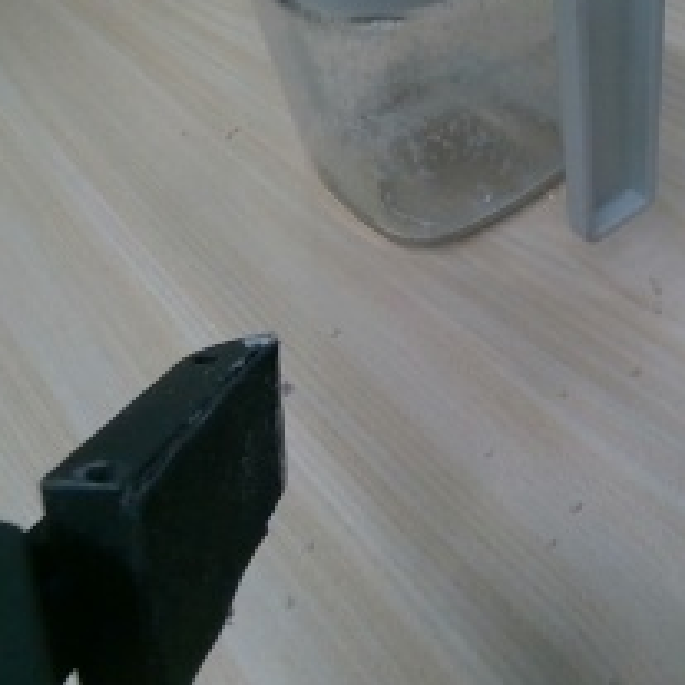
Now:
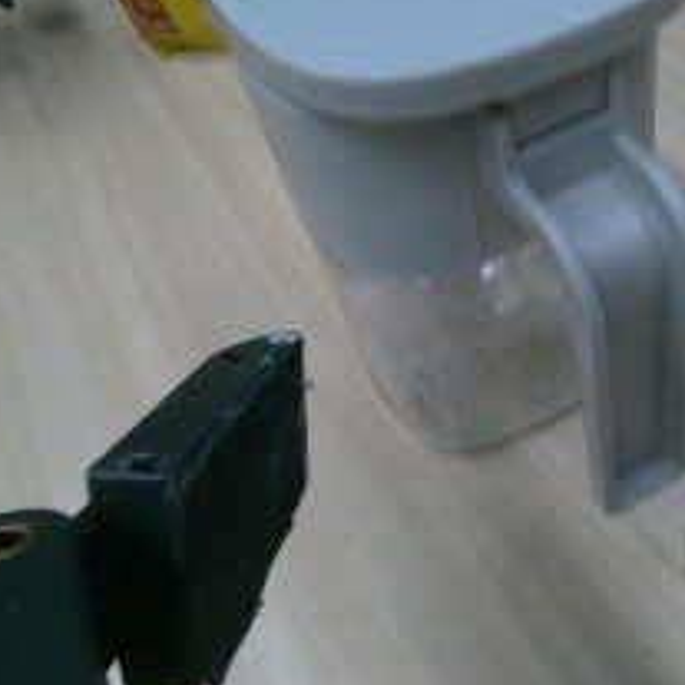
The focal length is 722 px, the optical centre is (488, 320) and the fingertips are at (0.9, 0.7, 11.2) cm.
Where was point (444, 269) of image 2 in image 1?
[414, 6]
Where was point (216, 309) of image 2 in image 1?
[161, 168]
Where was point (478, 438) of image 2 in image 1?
[448, 228]
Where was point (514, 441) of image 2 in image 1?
[483, 231]
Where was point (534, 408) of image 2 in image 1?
[505, 192]
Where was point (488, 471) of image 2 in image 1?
[462, 259]
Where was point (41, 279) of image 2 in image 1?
out of view
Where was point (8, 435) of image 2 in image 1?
out of view
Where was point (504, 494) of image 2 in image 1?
[482, 274]
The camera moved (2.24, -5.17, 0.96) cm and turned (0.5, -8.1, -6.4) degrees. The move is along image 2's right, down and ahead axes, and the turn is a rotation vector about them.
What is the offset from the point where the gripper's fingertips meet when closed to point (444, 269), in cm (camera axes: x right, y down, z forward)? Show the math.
In image 1: (414, 6)
Lens distortion: small
Corrected for the turn = (414, 6) rotated by (-0.5, 8.1, 6.4) degrees = (551, 13)
Parallax in y = 13 − 269 = -256 px
Pixels from centre = 13 − 320 = -307 px
Depth = (focal length × move down − pixels from centre × move ahead) ÷ parallax = (722 × (-5.17) − (-307) × 0.96) ÷ (-256) = (-3732.74 − (-294.72)) ÷ (-256) = -3438.02 ÷ (-256) = 13.4 cm
Right of the camera = (x − centre x) × depth ÷ focal length = (444 − 488) × 13.4 ÷ 722 = -0.8 cm
Down from the camera = (y − centre y) × depth ÷ focal length = (269 − 320) × 13.4 ÷ 722 = -0.9 cm
Offset = (right, down, depth) − fingertips = (-0.8, -0.9, 13.4) − (0.9, 0.7, 11.2) = (-1.7, -1.6, 2.2) cm
Between the fingers? no
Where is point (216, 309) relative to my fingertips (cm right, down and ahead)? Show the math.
In image 1: (161, 168)
Lens distortion: small
Corrected for the turn = (161, 168) rotated by (-0.5, 8.1, 6.4) degrees = (295, 154)
Parallax in y = 154 − 309 = -155 px
Pixels from centre = 154 − 320 = -166 px
Depth = (focal length × move down − pixels from centre × move ahead) ÷ parallax = (722 × (-5.17) − (-166) × 0.96) ÷ (-155) = (-3732.74 − (-159.36)) ÷ (-155) = -3573.38 ÷ (-155) = 23.1 cm
Right of the camera = (x − centre x) × depth ÷ focal length = (216 − 488) × 23.1 ÷ 722 = -8.7 cm
Down from the camera = (y − centre y) × depth ÷ focal length = (309 − 320) × 23.1 ÷ 722 = -0.4 cm
Offset = (right, down, depth) − fingertips = (-8.7, -0.4, 23.1) − (0.9, 0.7, 11.2) = (-9.6, -1.1, 11.9) cm
Between the fingers? no
